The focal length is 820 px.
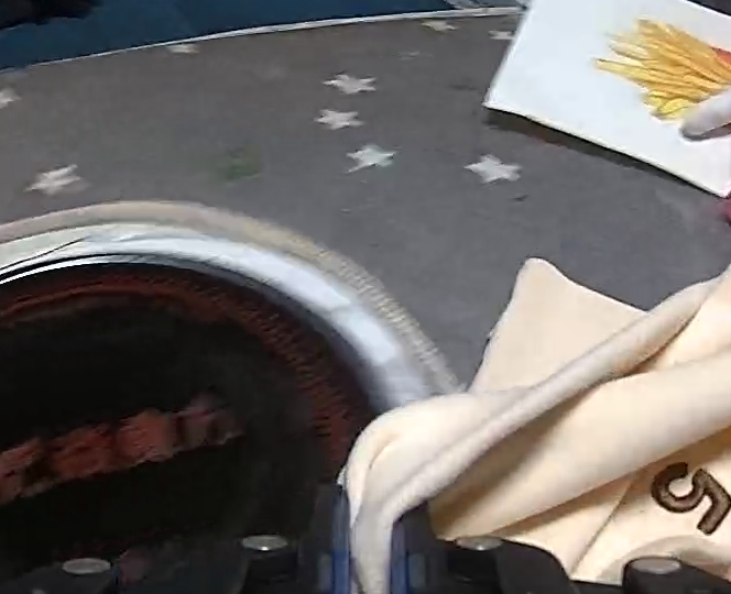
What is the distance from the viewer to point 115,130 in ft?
1.521

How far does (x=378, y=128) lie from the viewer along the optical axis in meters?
0.489

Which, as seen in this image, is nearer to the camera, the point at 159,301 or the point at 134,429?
the point at 134,429

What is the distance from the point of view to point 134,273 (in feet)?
1.234

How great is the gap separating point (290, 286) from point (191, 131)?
0.146m

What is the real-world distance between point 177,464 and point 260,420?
3.8cm

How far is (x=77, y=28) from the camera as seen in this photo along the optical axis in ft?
4.194

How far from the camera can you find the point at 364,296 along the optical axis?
14.73 inches

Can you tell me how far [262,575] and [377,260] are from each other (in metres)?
0.298

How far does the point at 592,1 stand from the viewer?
0.569 metres

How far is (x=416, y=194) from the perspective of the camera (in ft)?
1.446

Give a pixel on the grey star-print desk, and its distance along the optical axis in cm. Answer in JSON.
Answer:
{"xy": [100, 162], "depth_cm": 43.9}

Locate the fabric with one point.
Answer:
[689, 496]

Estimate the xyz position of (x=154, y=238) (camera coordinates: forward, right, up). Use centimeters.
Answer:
(39.5, -10.4, 2.9)

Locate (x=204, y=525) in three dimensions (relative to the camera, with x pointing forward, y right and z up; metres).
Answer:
(0.279, -0.057, -0.081)

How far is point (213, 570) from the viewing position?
0.318 feet

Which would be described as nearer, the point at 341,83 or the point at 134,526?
the point at 134,526

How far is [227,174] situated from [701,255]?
264mm

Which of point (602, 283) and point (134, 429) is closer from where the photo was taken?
point (134, 429)
